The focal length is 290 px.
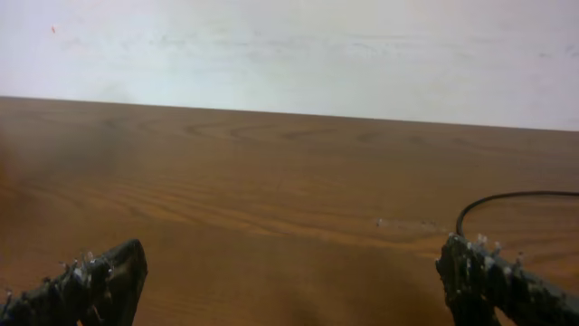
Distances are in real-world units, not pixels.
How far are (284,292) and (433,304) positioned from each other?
0.13 m

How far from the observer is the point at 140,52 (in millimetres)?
636

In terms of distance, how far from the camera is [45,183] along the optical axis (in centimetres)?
43.4

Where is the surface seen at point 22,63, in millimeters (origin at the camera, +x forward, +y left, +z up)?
(723, 658, 243)

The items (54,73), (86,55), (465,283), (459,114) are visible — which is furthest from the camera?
(54,73)

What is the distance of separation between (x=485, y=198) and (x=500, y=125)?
26.2 cm

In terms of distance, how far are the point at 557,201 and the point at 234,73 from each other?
1.850 ft

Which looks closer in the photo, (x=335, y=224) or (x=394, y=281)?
(x=394, y=281)

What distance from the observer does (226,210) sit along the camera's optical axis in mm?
369

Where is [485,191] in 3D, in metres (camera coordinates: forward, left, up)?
(0.386, -0.263, -0.040)

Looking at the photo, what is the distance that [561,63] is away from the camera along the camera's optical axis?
0.48m

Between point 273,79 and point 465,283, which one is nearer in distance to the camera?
point 465,283

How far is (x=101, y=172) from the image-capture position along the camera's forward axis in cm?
45.3

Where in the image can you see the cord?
(516, 194)

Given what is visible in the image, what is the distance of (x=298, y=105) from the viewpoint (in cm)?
62.0

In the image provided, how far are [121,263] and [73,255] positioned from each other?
0.31 m

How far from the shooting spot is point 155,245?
12.71 inches

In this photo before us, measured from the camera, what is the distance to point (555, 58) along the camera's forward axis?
480 mm
